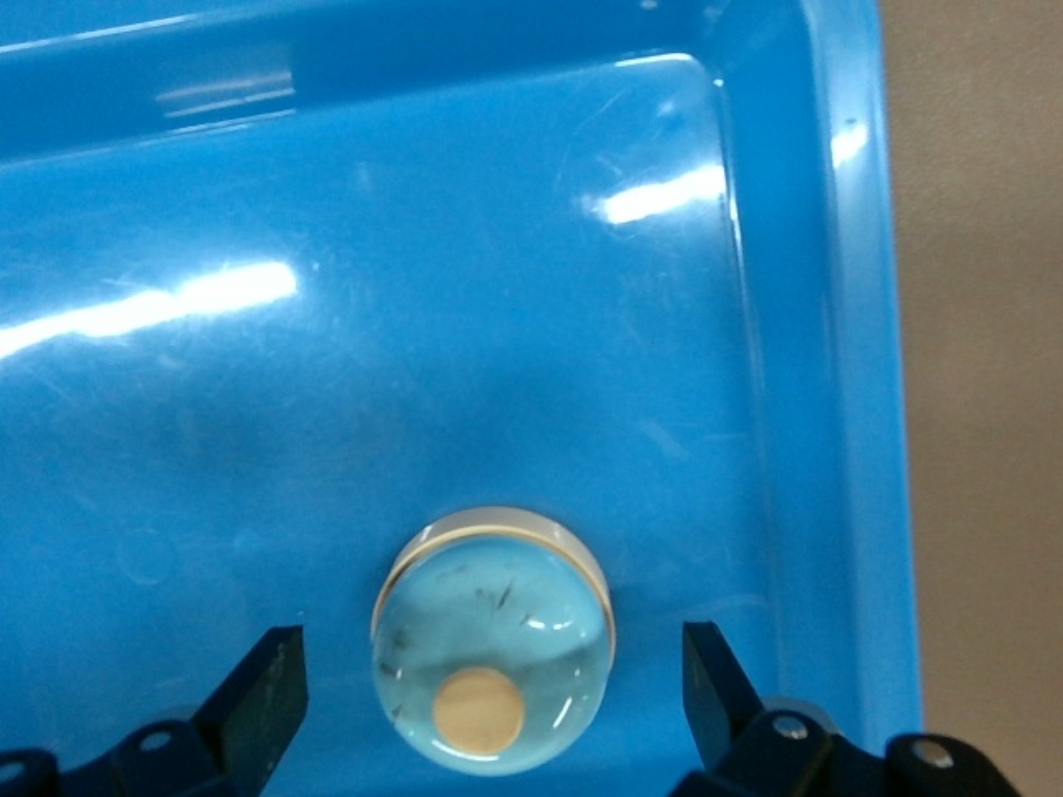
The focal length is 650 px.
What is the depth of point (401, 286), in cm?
16.4
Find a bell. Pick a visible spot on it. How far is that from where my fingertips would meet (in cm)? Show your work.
Where the fingertips would meet: pixel (493, 635), depth ≈ 16.4 cm
Bell: pixel (494, 638), depth ≈ 14.3 cm
Ahead = object depth − fingertip depth = 14.3 − 16.4 = -2.1 cm
Right of the fingertips ≈ 0.2 cm
Down from the fingertips ≈ -0.7 cm
Distance = √(ahead² + right² + down²) = √((-2.1)² + 0.2² + (-0.7)²) = 2.2 cm
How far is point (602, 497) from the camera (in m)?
0.173
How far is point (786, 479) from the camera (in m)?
0.162
